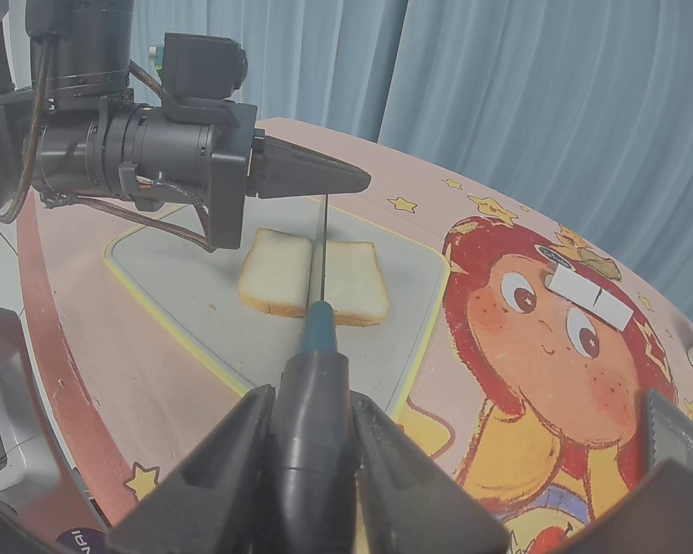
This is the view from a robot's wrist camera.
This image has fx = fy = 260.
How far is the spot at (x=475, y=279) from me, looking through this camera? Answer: Depth: 9.3 inches.
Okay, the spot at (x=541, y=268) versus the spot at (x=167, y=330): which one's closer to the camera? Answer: That's the spot at (x=167, y=330).
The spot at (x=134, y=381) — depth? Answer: That's 4.3 inches.
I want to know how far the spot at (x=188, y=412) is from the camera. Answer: The spot at (x=188, y=412) sits about 4.3 inches away.
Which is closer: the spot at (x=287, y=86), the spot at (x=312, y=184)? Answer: The spot at (x=312, y=184) is in front.
